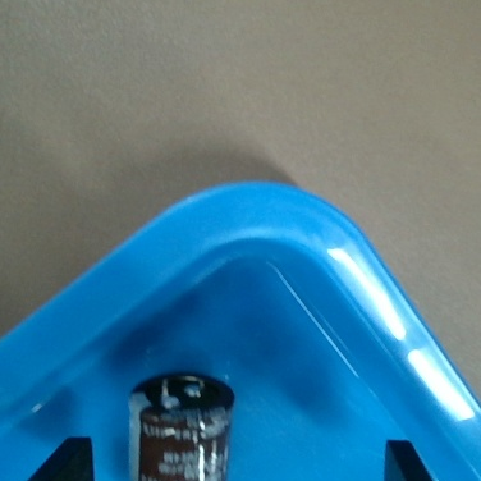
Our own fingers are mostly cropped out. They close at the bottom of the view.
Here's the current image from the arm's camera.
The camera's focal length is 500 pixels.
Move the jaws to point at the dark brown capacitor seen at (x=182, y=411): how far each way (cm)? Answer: Left 1.4 cm, then up 2.9 cm
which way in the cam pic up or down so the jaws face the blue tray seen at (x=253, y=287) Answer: Up
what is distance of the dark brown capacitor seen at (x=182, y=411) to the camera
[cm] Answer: 13.6 cm
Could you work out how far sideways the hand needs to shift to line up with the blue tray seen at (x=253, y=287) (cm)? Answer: Right 0.5 cm
